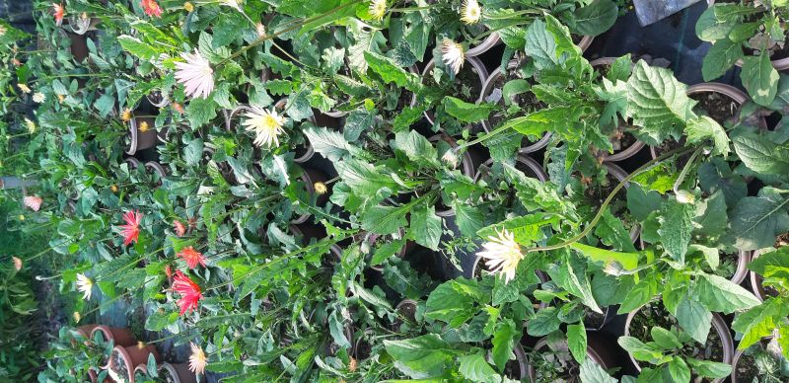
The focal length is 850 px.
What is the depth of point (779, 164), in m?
1.182
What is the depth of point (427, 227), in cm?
150.9
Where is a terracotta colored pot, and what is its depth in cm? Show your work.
Location: (487, 93)
Endpoints: (489, 75), (534, 151)
Size in pixels = sqrt((534 - 489)**2 + (151 - 75)**2) = 88 px
True size ~ 15.6 cm
Distance = focal length * true size / size in pixels = 850 * 15.6 / 88 = 150.7 cm
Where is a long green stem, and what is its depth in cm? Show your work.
Location: (608, 202)
Endpoints: (525, 252), (694, 147)
Size in pixels = sqrt((694 - 525)**2 + (252 - 147)**2) = 199 px
True size ~ 30.3 cm
Distance = focal length * true size / size in pixels = 850 * 30.3 / 199 = 129.4 cm
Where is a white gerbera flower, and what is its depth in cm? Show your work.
Location: (502, 255)
Endpoints: (498, 233), (508, 282)
Size in pixels = sqrt((508 - 498)**2 + (282 - 233)**2) = 50 px
True size ~ 7.3 cm
Distance = focal length * true size / size in pixels = 850 * 7.3 / 50 = 124.1 cm
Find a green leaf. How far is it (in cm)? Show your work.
Location: (658, 104)
Endpoints: (642, 60), (670, 136)
Size in pixels = sqrt((670 - 642)**2 + (136 - 60)**2) = 81 px
True size ~ 11.5 cm
Distance = focal length * true size / size in pixels = 850 * 11.5 / 81 = 120.7 cm
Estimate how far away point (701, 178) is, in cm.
125.7
